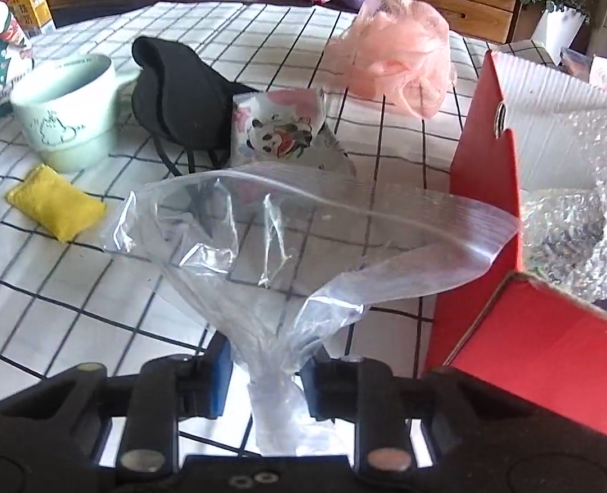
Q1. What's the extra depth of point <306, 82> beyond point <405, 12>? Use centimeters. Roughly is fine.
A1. ~7 cm

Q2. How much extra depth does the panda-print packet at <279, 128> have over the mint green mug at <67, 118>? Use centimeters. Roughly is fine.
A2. ~6 cm

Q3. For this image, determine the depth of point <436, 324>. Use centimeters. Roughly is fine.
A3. ~22 cm

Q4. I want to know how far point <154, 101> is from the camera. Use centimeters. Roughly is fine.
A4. ~28 cm

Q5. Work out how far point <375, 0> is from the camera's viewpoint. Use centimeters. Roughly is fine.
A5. ~35 cm

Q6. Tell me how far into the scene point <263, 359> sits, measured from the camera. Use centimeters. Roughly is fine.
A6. ~12 cm

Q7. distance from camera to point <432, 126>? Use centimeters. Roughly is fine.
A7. ~36 cm

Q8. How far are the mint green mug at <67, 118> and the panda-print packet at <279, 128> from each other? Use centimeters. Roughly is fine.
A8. ~16 cm

